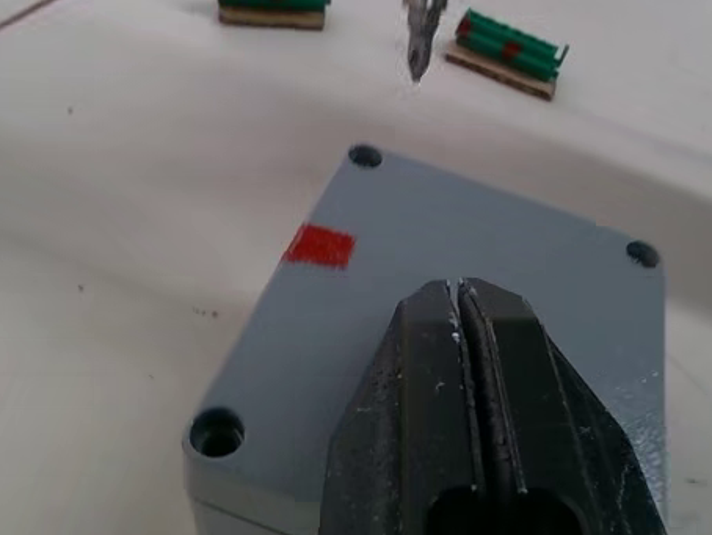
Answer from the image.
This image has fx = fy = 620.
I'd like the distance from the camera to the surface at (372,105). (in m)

0.239

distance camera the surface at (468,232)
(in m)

0.123

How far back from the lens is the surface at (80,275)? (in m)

0.169

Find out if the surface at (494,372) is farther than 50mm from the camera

yes

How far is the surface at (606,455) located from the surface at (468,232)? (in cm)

6.7

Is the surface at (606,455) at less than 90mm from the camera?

yes

